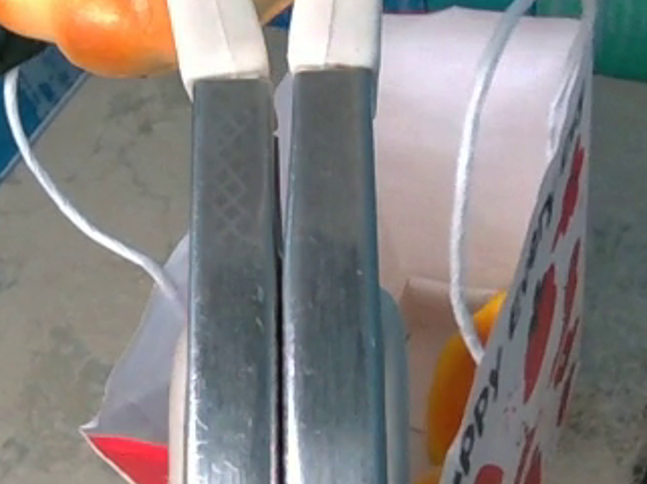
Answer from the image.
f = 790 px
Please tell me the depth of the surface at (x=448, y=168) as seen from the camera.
I'd say 15.4 in.
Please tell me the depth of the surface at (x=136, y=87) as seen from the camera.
I'd say 30.3 in.
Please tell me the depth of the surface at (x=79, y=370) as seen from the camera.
I'd say 23.0 in.
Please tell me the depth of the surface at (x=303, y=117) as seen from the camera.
I'd say 3.1 in.
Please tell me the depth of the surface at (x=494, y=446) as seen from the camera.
I'd say 10.5 in.
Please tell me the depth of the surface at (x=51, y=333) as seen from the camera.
I'd say 24.1 in.
